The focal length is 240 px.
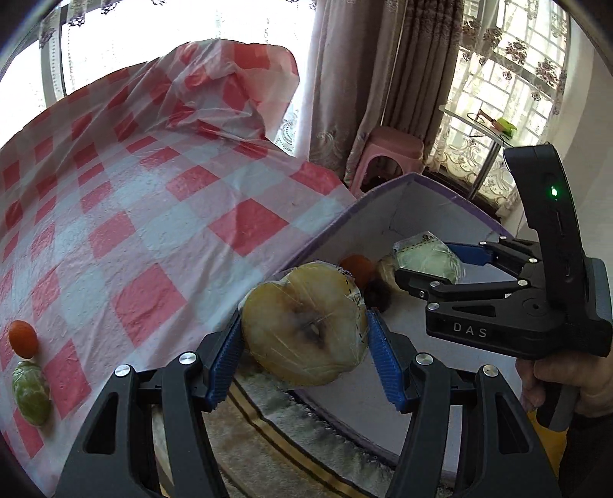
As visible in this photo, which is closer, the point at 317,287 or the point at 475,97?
the point at 317,287

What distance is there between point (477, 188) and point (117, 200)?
5.254 ft

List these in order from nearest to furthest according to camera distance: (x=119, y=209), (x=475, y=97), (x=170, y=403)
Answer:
(x=170, y=403) < (x=119, y=209) < (x=475, y=97)

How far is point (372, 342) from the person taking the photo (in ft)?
0.343

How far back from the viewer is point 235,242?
193 mm

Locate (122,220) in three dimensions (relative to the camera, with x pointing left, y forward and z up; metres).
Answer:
(0.202, 0.198, 0.037)

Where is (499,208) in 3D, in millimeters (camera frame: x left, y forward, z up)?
(-1440, 1317, 343)

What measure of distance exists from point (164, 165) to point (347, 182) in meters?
1.076

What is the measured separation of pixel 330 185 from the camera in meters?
0.254

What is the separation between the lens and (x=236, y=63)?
0.242 meters

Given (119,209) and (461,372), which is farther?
(119,209)

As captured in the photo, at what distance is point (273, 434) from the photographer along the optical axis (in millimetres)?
114

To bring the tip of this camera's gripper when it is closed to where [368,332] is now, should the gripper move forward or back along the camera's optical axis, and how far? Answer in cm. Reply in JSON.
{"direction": "back", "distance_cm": 1.9}

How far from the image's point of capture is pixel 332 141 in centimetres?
102.1

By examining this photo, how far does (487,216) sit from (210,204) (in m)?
0.362

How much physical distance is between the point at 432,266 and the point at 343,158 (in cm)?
105.9

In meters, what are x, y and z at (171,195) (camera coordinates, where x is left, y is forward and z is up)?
(0.153, 0.228, 0.066)

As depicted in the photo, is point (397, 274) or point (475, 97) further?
point (475, 97)

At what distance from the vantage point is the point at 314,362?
10.4cm

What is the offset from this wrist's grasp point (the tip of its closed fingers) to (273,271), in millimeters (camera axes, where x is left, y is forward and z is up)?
(26, 48, 22)

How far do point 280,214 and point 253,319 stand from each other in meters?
0.134

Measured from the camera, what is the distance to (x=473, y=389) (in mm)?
58

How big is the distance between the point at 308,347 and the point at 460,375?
0.227 ft

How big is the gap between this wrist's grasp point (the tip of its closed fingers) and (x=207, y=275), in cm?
8.9

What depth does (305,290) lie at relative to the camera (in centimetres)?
11.3

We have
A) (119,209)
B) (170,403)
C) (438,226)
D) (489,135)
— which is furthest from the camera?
(489,135)

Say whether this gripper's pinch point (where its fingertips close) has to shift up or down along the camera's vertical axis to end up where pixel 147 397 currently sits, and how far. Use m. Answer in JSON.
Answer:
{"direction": "down", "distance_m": 0.017}
